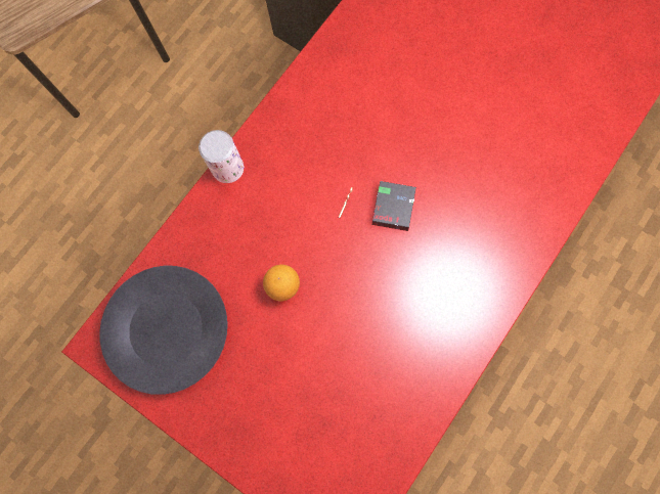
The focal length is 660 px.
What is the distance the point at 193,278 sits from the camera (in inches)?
50.77

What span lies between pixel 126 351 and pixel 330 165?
0.538 meters

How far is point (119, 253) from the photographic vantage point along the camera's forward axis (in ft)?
7.395

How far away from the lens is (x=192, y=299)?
128.9 centimetres

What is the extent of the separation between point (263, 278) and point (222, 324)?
117mm

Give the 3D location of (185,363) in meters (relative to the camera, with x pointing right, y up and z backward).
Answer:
(-0.272, -0.219, -1.258)

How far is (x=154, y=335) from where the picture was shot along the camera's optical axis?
1277 millimetres

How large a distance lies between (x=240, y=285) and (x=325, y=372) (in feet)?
0.774

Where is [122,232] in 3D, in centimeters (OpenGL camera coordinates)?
(-70.9, 4.9, -227.2)

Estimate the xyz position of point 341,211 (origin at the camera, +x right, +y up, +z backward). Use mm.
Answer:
(22, 72, -1320)

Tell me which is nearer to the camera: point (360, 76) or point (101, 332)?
point (101, 332)

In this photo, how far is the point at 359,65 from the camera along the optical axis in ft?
4.608

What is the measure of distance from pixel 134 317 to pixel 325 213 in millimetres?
423

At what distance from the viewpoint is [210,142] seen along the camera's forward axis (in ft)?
4.079

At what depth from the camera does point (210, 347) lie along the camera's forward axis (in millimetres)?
1258

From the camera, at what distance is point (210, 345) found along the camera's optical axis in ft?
4.133

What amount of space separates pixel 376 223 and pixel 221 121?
4.031 feet

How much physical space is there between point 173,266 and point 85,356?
236mm

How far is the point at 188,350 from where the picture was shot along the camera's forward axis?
1.267 metres
